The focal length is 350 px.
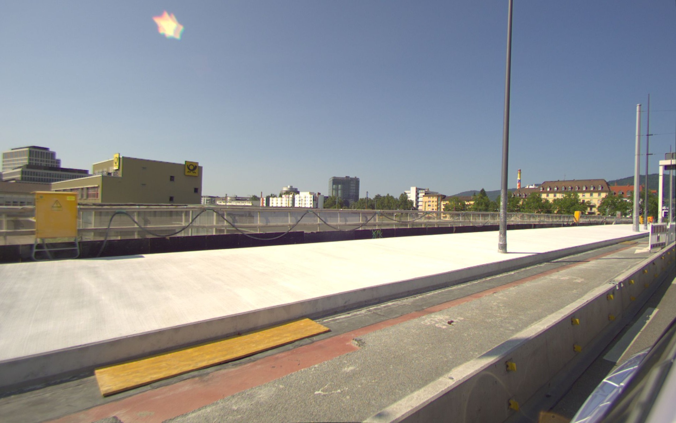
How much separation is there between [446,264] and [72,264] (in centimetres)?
798

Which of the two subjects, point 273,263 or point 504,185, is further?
point 504,185

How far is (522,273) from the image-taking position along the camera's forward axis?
8830 mm

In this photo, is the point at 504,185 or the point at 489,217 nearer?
the point at 504,185

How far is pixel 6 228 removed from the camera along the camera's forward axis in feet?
24.3

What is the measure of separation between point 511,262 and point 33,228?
11567mm

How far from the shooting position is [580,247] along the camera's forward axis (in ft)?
45.1

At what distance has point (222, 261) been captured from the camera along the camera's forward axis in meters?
7.81

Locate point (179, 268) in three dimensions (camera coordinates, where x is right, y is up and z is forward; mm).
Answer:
(-3020, -1155, 6866)

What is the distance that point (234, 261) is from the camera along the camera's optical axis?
7.78m

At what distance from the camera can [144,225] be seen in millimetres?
9067

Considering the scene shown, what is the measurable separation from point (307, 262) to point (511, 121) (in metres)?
7.70

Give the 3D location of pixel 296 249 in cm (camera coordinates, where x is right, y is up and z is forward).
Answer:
(-105, -115, 996)

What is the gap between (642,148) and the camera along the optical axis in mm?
27184

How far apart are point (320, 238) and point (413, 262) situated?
5.14 metres

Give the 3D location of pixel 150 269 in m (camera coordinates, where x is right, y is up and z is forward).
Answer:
(-3.49, -1.15, 6.67)

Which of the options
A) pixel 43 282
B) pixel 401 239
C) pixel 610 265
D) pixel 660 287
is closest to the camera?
pixel 43 282

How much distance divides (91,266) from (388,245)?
804 centimetres

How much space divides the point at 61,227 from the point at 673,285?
508 inches

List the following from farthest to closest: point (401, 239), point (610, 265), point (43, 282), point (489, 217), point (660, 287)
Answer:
point (489, 217)
point (401, 239)
point (610, 265)
point (660, 287)
point (43, 282)

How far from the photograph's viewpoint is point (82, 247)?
820cm

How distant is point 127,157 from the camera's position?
79.8 metres
